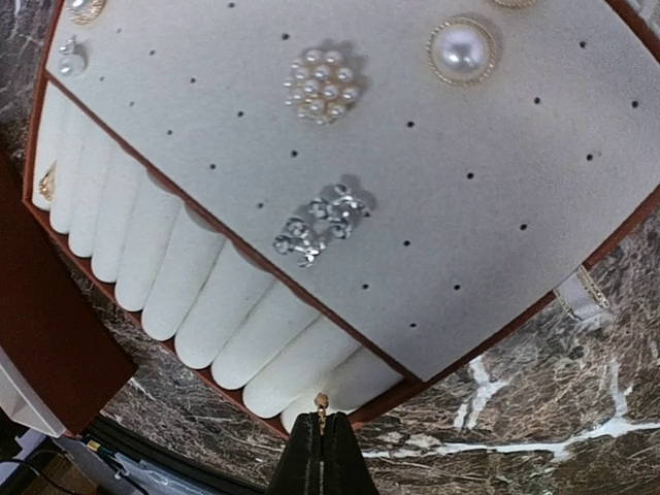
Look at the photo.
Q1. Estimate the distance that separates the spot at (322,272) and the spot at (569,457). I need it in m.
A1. 0.143 meters.

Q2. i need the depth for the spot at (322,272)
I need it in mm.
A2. 79 millimeters.

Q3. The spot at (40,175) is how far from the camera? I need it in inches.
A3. 4.1 inches.

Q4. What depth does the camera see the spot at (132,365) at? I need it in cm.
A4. 17.5 centimeters.

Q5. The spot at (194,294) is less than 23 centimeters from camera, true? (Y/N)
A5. Y.

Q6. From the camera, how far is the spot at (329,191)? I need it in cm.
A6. 7.0 centimeters.

